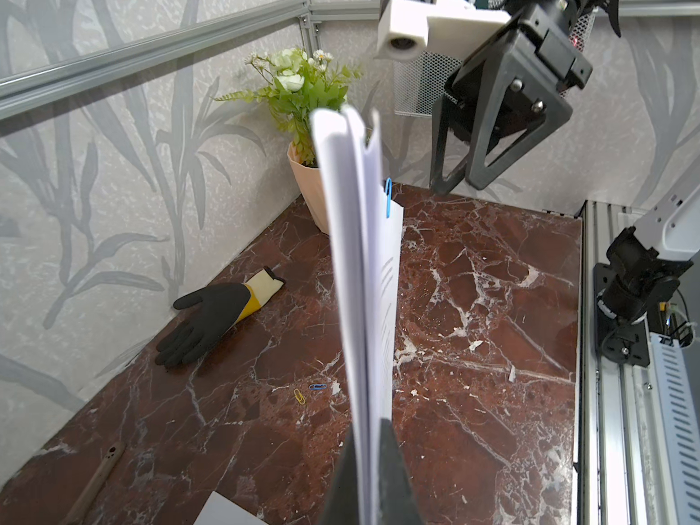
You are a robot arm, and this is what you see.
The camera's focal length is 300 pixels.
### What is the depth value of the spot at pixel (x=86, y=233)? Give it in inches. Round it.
~20 inches

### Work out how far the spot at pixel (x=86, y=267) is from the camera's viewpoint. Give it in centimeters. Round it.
~52 centimeters

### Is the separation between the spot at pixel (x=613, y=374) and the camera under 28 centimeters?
no

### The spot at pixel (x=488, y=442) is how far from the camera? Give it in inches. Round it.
~16 inches

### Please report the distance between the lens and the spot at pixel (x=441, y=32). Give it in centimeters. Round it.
~21 centimeters

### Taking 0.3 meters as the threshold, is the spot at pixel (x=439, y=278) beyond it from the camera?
yes

